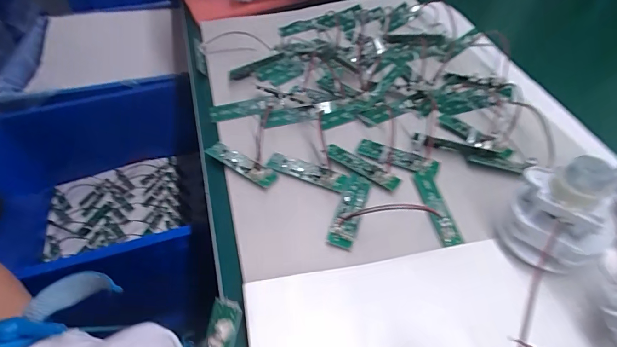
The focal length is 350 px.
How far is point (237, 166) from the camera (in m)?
0.352
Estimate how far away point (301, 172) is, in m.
0.345
